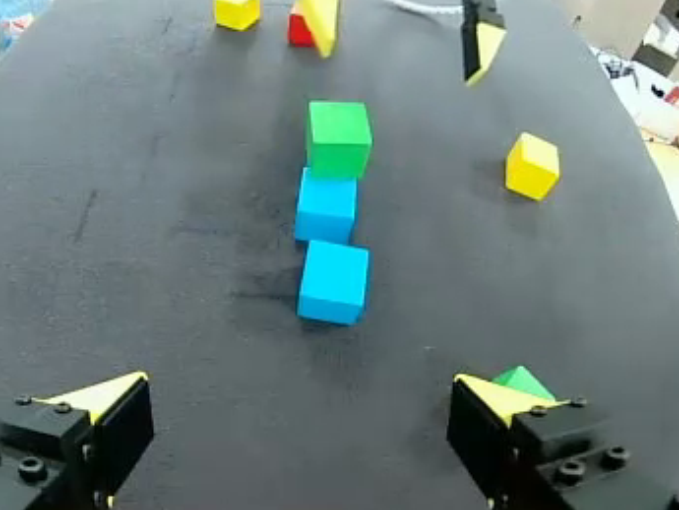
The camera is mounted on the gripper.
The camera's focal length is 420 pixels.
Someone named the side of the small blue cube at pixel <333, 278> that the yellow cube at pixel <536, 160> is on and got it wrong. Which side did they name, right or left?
left
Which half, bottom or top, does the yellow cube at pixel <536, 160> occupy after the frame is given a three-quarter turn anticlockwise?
bottom
